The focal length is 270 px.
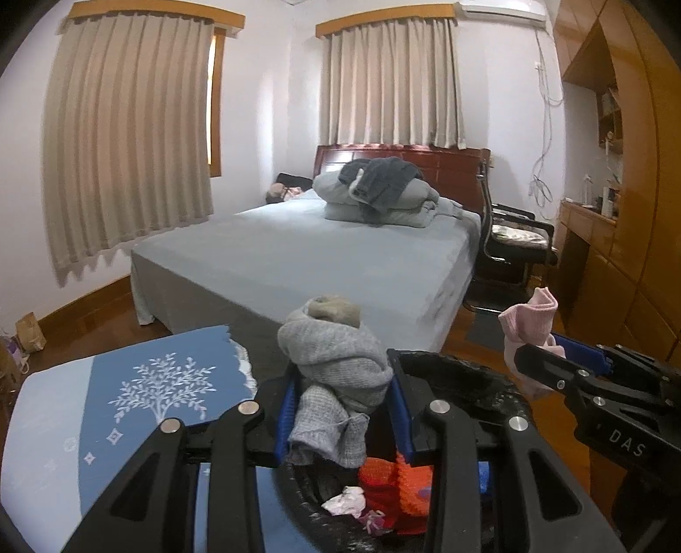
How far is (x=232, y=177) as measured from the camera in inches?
95.22

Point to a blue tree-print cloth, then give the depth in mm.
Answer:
[138, 392], 318 mm

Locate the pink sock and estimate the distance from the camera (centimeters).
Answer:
(529, 329), 12.8 centimeters

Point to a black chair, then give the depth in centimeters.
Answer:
(514, 243), 127.3 centimeters

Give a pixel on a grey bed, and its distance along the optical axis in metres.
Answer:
[326,261], 0.966 metres

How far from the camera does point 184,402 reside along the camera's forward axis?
1.050ft

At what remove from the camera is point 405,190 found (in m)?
1.42

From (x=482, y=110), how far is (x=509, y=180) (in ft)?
2.16

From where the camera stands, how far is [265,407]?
3.08 inches

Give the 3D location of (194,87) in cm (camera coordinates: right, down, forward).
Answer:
(-125.8, -165.4, 162.8)

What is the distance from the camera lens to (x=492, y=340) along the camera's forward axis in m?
1.20

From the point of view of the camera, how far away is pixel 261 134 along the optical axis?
8.461 ft

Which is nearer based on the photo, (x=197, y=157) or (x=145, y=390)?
(x=145, y=390)

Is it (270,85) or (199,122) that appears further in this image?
(270,85)

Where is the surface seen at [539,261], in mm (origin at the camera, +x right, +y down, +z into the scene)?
(1126, -99, 1210)

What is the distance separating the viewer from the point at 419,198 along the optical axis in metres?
1.43

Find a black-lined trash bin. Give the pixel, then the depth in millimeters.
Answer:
[457, 375], 377 millimeters

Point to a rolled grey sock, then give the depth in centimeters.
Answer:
(337, 375), 8.8 centimeters

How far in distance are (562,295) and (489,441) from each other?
2054 millimetres

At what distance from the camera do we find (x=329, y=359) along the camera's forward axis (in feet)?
0.29

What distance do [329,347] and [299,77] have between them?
3.44 m

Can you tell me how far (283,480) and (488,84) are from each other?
2732 millimetres
